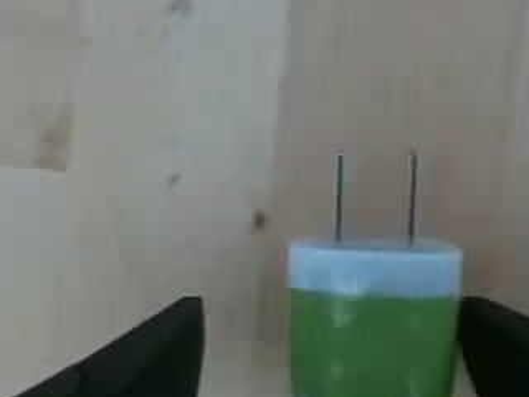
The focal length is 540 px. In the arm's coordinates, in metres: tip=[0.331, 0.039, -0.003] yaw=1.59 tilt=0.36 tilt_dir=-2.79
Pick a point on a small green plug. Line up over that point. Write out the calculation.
Small green plug: pixel (377, 344)
Where the gripper would land: (331, 313)
Offset right in the picture ≈ 0.008 m
Offset up in the picture ≈ 0.000 m
Picture right, in the arm's axes = (cos(yaw), sin(yaw)) = (cos(1.59), sin(1.59)) = (-0.019, 1.000)
Picture up, in the arm's axes = (-sin(yaw), cos(yaw)) = (-1.000, -0.019)
Move = offset right × picture right + offset up × picture up = 0.008 × (-0.019, 1.000) + 0.000 × (-1.000, -0.019) = (0.000, 0.008) m
Target = tip + move = (0.331, 0.039) + (0.000, 0.008) = (0.331, 0.047) m
Distance to move = √(0.000² + 0.008²) = 0.008 m
Already lined up (within 0.02 m)? 0.008 < 0.02, so yes
